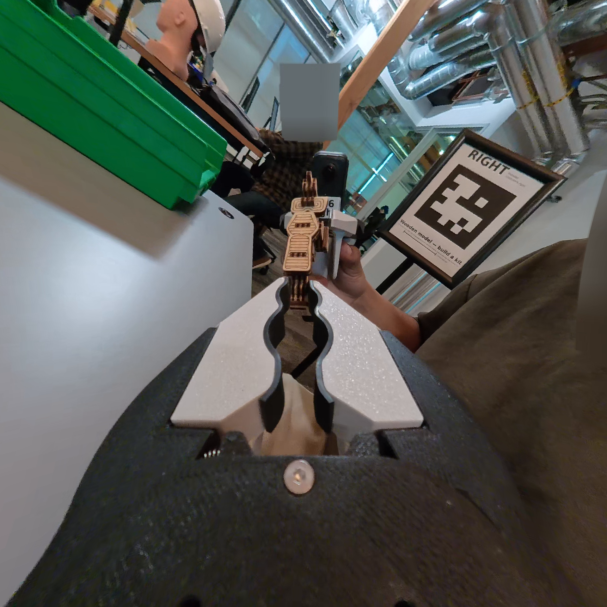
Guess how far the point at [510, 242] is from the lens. About 2518 mm from the camera.
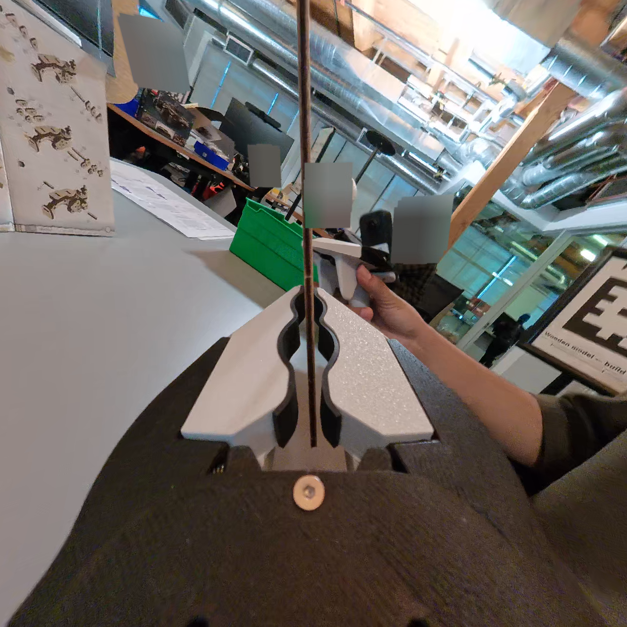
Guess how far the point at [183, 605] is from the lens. About 38 mm from the camera.
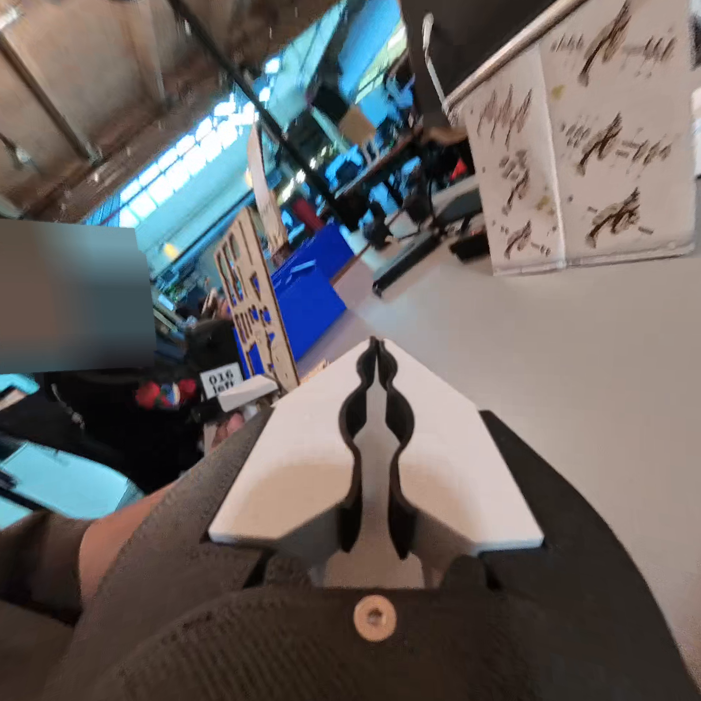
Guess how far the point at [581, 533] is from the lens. About 60 mm from the camera.
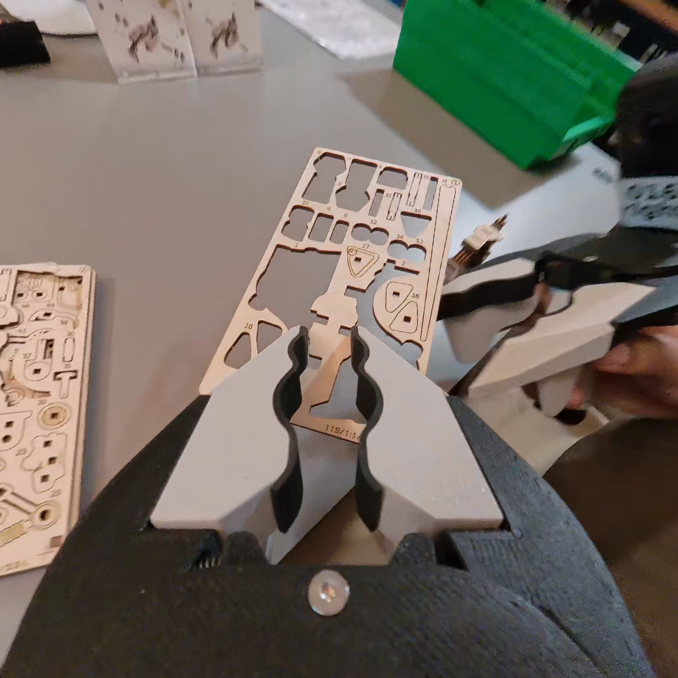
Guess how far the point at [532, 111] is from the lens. About 443 mm from the camera.
